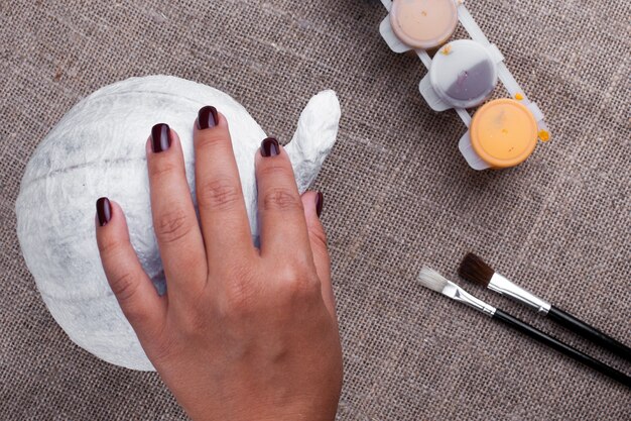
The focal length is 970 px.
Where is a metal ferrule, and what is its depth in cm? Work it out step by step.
Position in the image: (517, 293)
Edge pixels: (491, 279), (548, 309)
Span in the image = sqrt((548 - 491)^2 + (309 - 279)^2) = 64 px
Physical span ≈ 3.2 cm
Distance from the camera = focal length * physical span / span in the image = 970 * 3.2 / 64 = 48.5 cm
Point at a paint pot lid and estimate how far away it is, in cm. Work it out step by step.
Position in the image: (503, 132)
Edge pixels: (497, 99), (510, 166)
Span in the image = sqrt((510 - 497)^2 + (166 - 99)^2) = 68 px
Physical span ≈ 3.2 cm
Distance from the camera = focal length * physical span / span in the image = 970 * 3.2 / 68 = 45.6 cm
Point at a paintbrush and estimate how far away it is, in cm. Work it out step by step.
Position in the image: (515, 323)
Edge pixels: (420, 273), (630, 384)
Span in the image = sqrt((630 - 420)^2 + (384 - 273)^2) = 238 px
Physical span ≈ 11.5 cm
Distance from the camera = focal length * physical span / span in the image = 970 * 11.5 / 238 = 46.9 cm
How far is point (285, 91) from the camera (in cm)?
48.1
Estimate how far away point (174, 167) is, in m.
0.335
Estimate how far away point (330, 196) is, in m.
0.480
